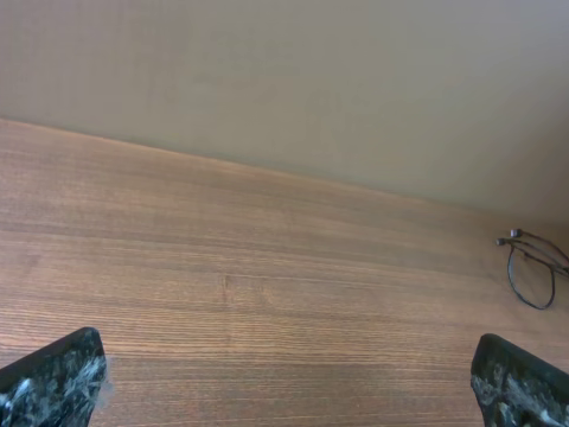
Q: Tell me the distance between the camera and the pale wall located at column 293, row 83.
A. 422 mm
B. 594 mm
C. 300 mm
A: B. 594 mm
Q: Is it point column 365, row 94 or point column 7, row 350 that's closer to the camera?
A. point column 7, row 350
B. point column 365, row 94
A: A. point column 7, row 350
Q: What's the distance from my viewpoint to point column 203, row 34?
A. 120 mm
B. 253 mm
C. 57 mm
D. 534 mm
A: D. 534 mm
Q: Please report the distance between the lens and point column 2, row 179.
A. 910 mm
B. 415 mm
A: B. 415 mm
